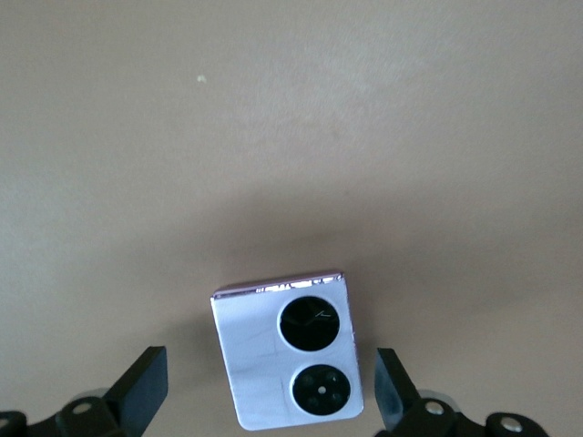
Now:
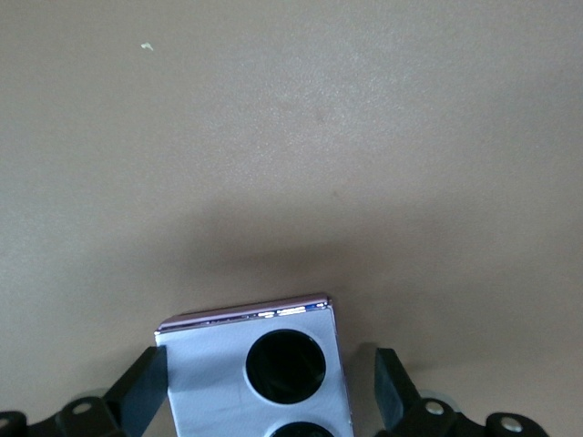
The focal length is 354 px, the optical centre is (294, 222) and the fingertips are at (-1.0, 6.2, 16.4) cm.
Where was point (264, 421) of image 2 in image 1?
[293, 364]
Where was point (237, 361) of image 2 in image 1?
[272, 320]
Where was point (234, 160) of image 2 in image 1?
[268, 167]
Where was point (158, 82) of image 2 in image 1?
[209, 107]
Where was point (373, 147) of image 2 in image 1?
[377, 157]
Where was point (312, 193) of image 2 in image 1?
[329, 192]
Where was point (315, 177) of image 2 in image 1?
[331, 180]
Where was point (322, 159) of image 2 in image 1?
[336, 167]
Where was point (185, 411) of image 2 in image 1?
[233, 357]
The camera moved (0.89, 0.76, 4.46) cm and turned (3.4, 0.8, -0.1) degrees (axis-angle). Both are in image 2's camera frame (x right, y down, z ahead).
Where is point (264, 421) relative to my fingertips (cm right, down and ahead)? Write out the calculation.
Same point in image 1: (293, 364)
Lens distortion: small
With the camera's turn undone = (293, 364) rotated by (-3.4, -0.8, 0.1) degrees = (288, 389)
Parallax in y = 389 − 421 = -32 px
Pixels from centre = 389 − 222 = 167 px
Depth = (focal length × move down − pixels from centre × move ahead) ÷ parallax = (354 × 0.76 − 167 × 4.46) ÷ (-32) = (269.04 − 744.82) ÷ (-32) = -475.78 ÷ (-32) = 14.9 cm
Right of the camera = (x − centre x) × depth ÷ focal length = (264 − 294) × 14.9 ÷ 354 = -1.3 cm
Down from the camera = (y − centre y) × depth ÷ focal length = (421 − 222) × 14.9 ÷ 354 = 8.4 cm
From the fingertips = (right, down, depth) − fingertips = (-1.3, 8.4, 14.9) − (-1.0, 6.2, 16.4) = (-0.3, 2.2, -1.5) cm
Between the fingers? no
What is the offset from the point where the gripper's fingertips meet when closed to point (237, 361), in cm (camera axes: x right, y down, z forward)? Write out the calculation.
Same point in image 1: (272, 320)
Lens distortion: small
With the camera's turn undone = (272, 320) rotated by (-3.4, -0.8, 0.1) degrees = (266, 343)
Parallax in x = 266 − 237 = 29 px
Pixels from centre = 266 − 294 = -28 px
Depth = (focal length × move right − pixels from centre × move ahead) ÷ parallax = (354 × 0.89 − (-28) × 4.46) ÷ 29 = (315.06 − (-124.88)) ÷ 29 = 439.94 ÷ 29 = 15.2 cm
Right of the camera = (x − centre x) × depth ÷ focal length = (237 − 294) × 15.2 ÷ 354 = -2.4 cm
Down from the camera = (y − centre y) × depth ÷ focal length = (361 − 222) × 15.2 ÷ 354 = 6.0 cm
From the fingertips = (right, down, depth) − fingertips = (-2.4, 6.0, 15.2) − (-1.0, 6.2, 16.4) = (-1.4, -0.2, -1.2) cm
Between the fingers? yes
